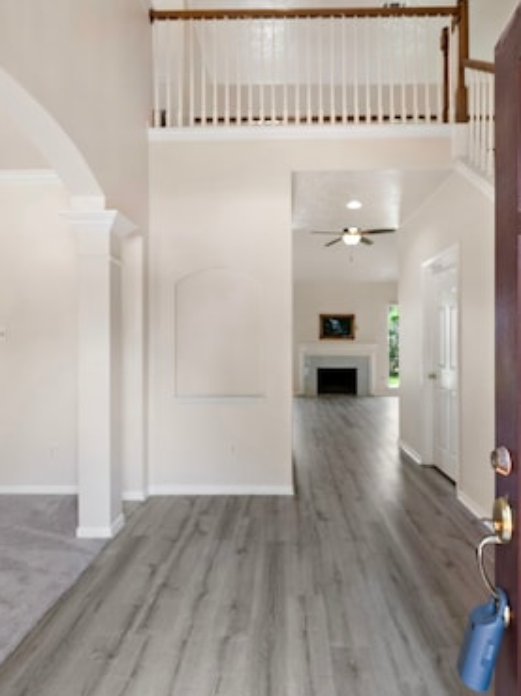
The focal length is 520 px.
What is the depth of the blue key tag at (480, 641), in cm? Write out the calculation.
Edges: (497, 589), (469, 689)
True span ≈ 21.5 cm
Apparent span = √((497 − 469)² + (689 − 589)²) = 104 px
Depth = focal length × true span / apparent span = 520 × 21.5 / 104 = 107.5 cm
